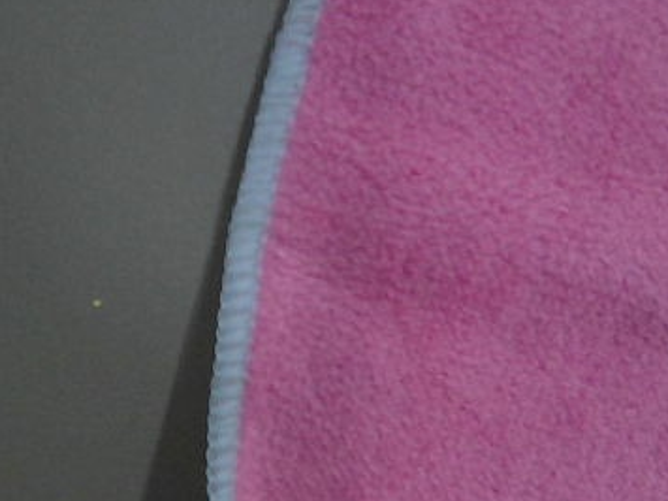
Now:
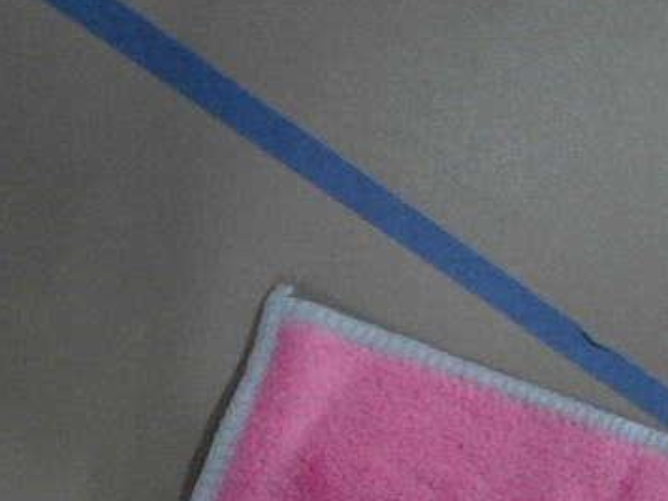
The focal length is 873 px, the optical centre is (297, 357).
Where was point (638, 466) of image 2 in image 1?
out of view
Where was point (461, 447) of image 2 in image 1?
out of view
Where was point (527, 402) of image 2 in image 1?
out of view
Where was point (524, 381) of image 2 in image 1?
out of view
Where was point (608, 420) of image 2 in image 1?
out of view
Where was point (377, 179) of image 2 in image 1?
out of view
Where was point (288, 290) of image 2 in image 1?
out of view
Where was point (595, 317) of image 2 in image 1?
out of view
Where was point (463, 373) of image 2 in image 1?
out of view
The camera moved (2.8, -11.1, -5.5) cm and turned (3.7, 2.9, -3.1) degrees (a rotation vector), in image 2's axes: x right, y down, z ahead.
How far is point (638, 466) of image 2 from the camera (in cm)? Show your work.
In image 1: out of view, so can't triangulate
Estimated depth: about 26.0 cm
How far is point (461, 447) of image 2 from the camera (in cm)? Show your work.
In image 1: out of view, so can't triangulate
Estimated depth: about 23.9 cm
